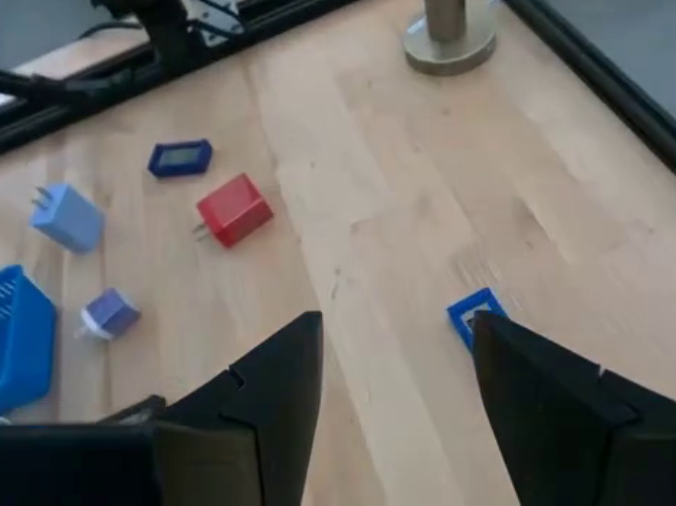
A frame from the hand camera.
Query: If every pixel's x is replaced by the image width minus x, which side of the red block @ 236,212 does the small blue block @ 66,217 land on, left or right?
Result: right
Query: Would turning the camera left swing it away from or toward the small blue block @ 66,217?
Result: toward
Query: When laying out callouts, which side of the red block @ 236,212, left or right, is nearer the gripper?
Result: right
